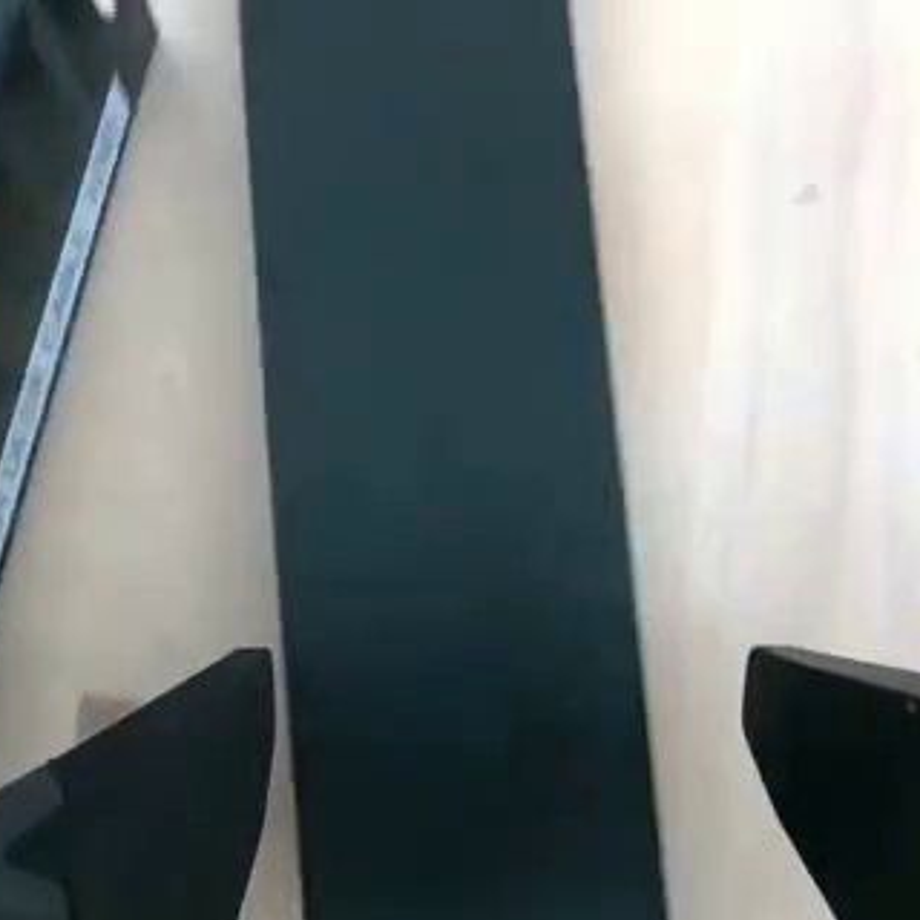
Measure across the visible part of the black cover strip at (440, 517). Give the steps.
True size ≈ 4.4 cm
Endpoints: (276, 531), (623, 503)
Size in pixels = sqrt((623 - 276)^2 + (531 - 503)^2) = 348 px
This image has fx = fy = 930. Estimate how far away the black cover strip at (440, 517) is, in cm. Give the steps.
Depth = focal length * true size / size in pixels = 930 * 4.4 / 348 = 11.8 cm
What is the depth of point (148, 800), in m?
0.071
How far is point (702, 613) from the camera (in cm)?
14.0
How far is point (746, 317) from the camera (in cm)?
14.4
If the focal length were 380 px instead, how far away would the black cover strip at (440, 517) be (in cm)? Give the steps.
Depth = focal length * true size / size in pixels = 380 * 4.4 / 348 = 4.8 cm
